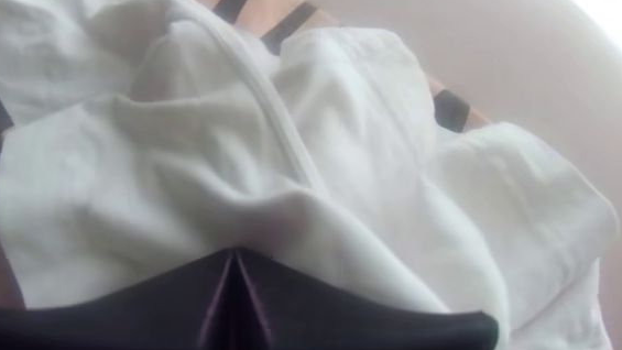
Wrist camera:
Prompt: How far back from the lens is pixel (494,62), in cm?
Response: Around 21 cm

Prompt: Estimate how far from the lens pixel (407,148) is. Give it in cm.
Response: Around 16 cm

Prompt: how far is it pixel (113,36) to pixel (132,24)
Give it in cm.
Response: Around 1 cm

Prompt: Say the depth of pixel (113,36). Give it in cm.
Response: Around 12 cm

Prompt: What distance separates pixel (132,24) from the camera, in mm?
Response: Around 124 mm

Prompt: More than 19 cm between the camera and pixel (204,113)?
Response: No

